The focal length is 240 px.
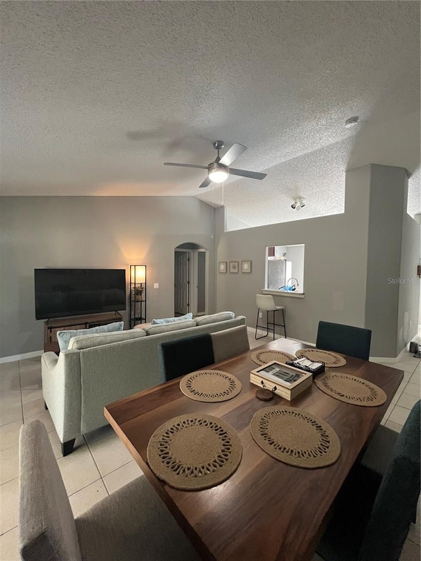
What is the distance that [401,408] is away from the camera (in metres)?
2.44

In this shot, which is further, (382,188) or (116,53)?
(382,188)

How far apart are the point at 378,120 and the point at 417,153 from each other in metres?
1.07

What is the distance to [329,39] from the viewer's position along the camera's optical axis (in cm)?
144

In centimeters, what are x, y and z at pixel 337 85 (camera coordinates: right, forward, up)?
(101, 187, 155)

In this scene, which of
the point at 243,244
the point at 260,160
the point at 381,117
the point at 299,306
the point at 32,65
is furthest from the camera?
the point at 243,244

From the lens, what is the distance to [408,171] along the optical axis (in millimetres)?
3543

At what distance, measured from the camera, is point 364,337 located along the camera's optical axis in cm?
193

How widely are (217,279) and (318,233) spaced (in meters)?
2.80

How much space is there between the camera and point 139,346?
2.01 metres

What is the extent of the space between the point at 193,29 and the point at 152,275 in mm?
4183

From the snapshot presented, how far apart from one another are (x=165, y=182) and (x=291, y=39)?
2.85m

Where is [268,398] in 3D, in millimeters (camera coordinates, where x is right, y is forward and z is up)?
(286, 1169, -588)

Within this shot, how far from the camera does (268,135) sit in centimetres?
271

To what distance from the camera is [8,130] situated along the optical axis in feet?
6.10

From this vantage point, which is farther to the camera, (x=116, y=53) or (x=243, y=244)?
(x=243, y=244)

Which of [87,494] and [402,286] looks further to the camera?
[402,286]

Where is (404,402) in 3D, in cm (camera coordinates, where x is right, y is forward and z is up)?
(210, 255, -132)

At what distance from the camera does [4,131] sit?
1.87 metres

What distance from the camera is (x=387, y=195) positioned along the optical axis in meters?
3.49

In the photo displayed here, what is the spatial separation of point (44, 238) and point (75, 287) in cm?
92

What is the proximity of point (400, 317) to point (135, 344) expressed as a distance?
406 centimetres

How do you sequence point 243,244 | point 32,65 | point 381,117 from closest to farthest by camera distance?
point 32,65, point 381,117, point 243,244
